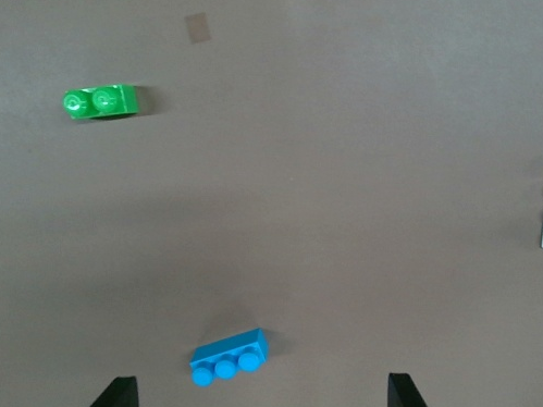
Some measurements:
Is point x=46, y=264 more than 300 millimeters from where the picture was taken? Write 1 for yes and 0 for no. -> 1
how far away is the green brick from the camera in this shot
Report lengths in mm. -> ~456 millimeters.
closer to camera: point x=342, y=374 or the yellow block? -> Can't see any yellow block.
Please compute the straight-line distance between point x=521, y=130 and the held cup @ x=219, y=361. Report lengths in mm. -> Can't see any held cup.
